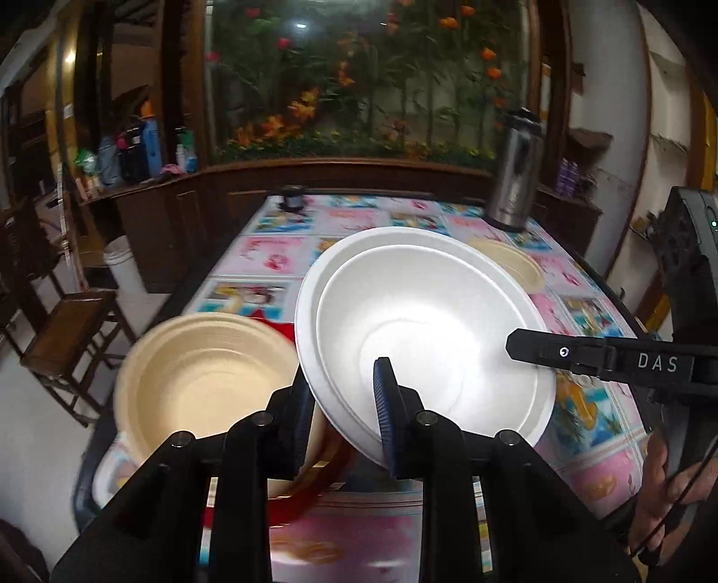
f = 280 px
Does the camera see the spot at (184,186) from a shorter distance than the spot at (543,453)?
Nope.
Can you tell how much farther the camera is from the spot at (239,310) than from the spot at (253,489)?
About 0.305 m.
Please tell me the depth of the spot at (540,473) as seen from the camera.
About 0.048 m.
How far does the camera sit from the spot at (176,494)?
About 0.044 m.
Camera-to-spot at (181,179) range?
About 1.200 m.
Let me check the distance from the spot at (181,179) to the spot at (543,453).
About 1.661 m.
